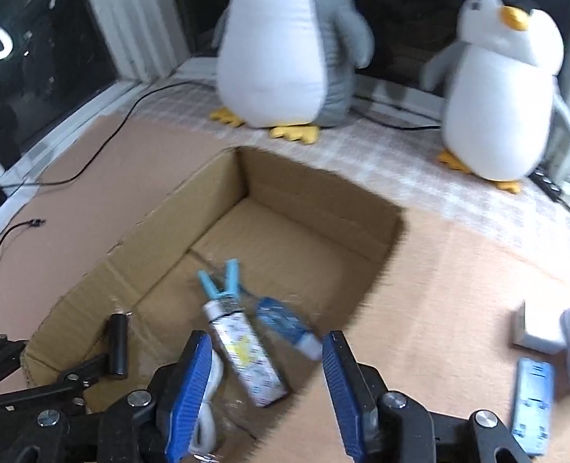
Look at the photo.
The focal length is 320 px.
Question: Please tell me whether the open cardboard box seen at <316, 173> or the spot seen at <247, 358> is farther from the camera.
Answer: open cardboard box

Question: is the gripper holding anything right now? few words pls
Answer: no, nothing between the fingers

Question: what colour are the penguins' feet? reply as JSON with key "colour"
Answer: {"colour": "yellow"}

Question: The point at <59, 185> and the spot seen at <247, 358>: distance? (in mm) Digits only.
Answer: 399

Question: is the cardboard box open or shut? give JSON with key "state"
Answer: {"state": "open"}

